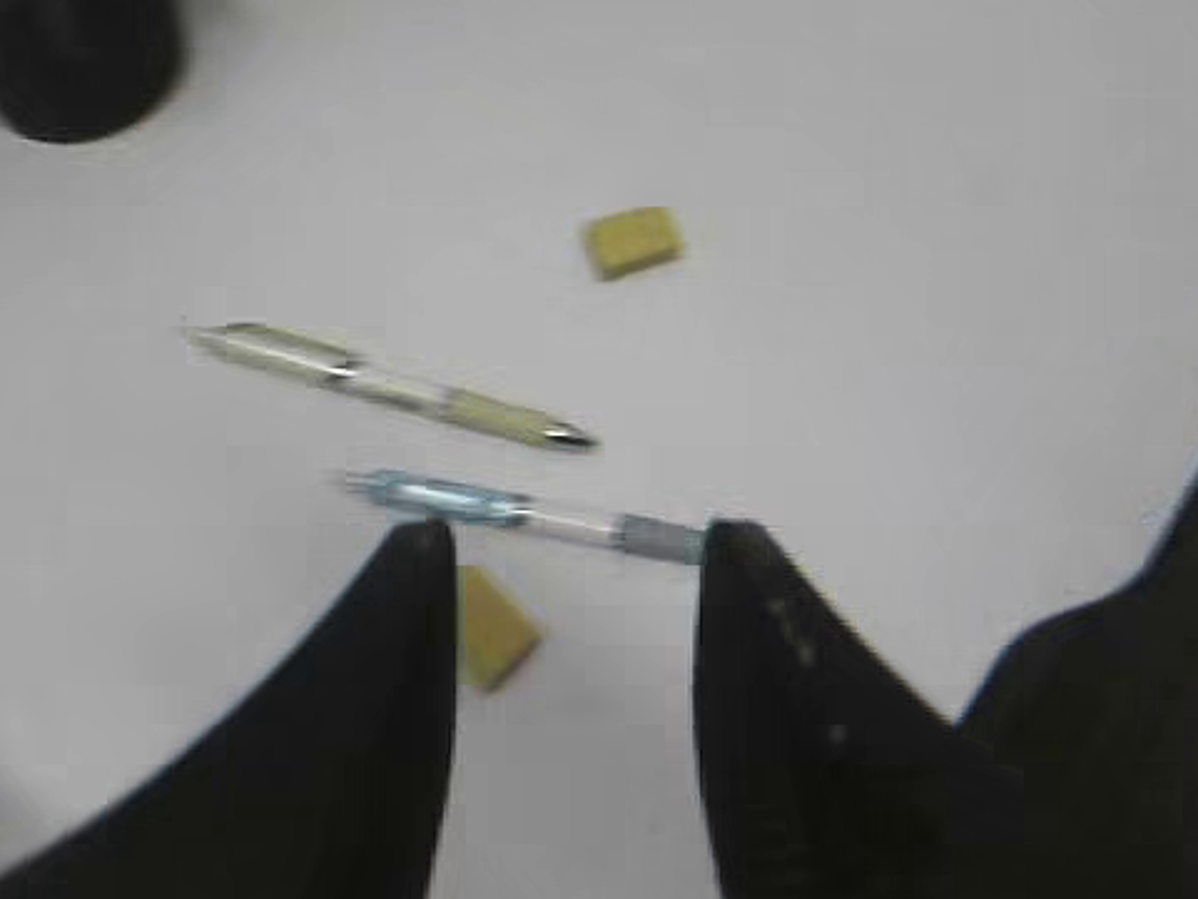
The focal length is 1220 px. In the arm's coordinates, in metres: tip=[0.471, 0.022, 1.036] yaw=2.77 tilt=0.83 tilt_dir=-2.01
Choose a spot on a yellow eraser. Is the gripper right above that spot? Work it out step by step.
Yellow eraser: pixel (631, 240)
Spot straight below the gripper: (482, 793)
Error right in the image ≈ 0.048 m
Error up in the image ≈ 0.184 m
Image right, in the arm's axes = (cos(yaw), sin(yaw)) = (cos(2.77), sin(2.77)) = (-0.932, 0.363)
Image up, in the arm's axes = (-sin(yaw), cos(yaw)) = (-0.363, -0.932)
Move = error right * image right + error up * image up = 0.048 * (-0.932, 0.363) + 0.184 * (-0.363, -0.932) = (-0.112, -0.154) m
Goal = tip + move = (0.471, 0.022) + (-0.112, -0.154) = (0.359, -0.132) m
Length of the move = sqrt((-0.112)^2 + (-0.154)^2) = 0.190 m
Lined up (within 0.02 m)? 0.190 >= 0.02, so no
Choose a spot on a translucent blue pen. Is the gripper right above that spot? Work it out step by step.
Translucent blue pen: pixel (399, 489)
Spot straight below the gripper: (482, 793)
Error right in the image ≈ -0.030 m
Error up in the image ≈ 0.091 m
Image right, in the arm's axes = (cos(yaw), sin(yaw)) = (cos(2.77), sin(2.77)) = (-0.932, 0.363)
Image up, in the arm's axes = (-sin(yaw), cos(yaw)) = (-0.363, -0.932)
Move = error right * image right + error up * image up = -0.030 * (-0.932, 0.363) + 0.091 * (-0.363, -0.932) = (-0.005, -0.096) m
Goal = tip + move = (0.471, 0.022) + (-0.005, -0.096) = (0.466, -0.074) m
Length of the move = sqrt((-0.005)^2 + (-0.096)^2) = 0.096 m
Lined up (within 0.02 m)? 0.096 >= 0.02, so no
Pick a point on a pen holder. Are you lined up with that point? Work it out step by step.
Pen holder: pixel (66, 26)
Spot straight below the gripper: (482, 793)
Error right in the image ≈ -0.150 m
Error up in the image ≈ 0.236 m
Image right, in the arm's axes = (cos(yaw), sin(yaw)) = (cos(2.77), sin(2.77)) = (-0.932, 0.363)
Image up, in the arm's axes = (-sin(yaw), cos(yaw)) = (-0.363, -0.932)
Move = error right * image right + error up * image up = -0.150 * (-0.932, 0.363) + 0.236 * (-0.363, -0.932) = (0.054, -0.274) m
Goal = tip + move = (0.471, 0.022) + (0.054, -0.274) = (0.525, -0.252) m
Length of the move = sqrt(0.054^2 + (-0.274)^2) = 0.279 m
Lined up (within 0.02 m)? 0.279 >= 0.02, so no
